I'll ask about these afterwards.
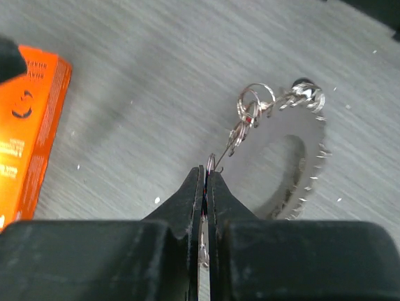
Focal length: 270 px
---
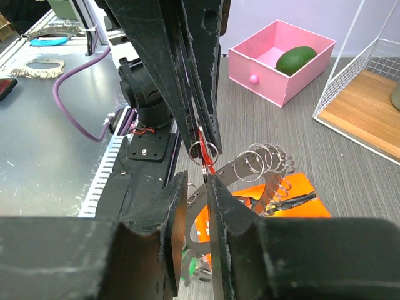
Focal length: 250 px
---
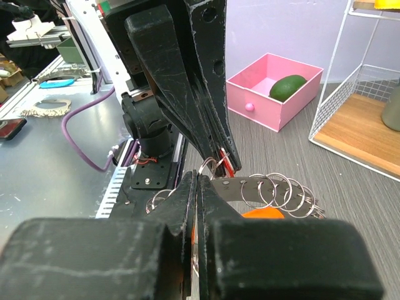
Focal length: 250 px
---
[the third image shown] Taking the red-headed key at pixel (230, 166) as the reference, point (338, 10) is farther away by 37.4 centimeters.
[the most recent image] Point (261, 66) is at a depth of 61.2 centimeters.
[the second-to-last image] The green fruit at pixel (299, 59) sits 48.6 centimeters from the camera.
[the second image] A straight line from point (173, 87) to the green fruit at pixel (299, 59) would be 44.6 centimeters long.
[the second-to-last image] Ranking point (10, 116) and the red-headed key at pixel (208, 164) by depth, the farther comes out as point (10, 116).
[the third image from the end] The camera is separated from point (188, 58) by 26.3 centimeters.
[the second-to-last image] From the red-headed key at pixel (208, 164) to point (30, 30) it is 93.1 centimeters.
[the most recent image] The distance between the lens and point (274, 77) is 63.7 centimeters.
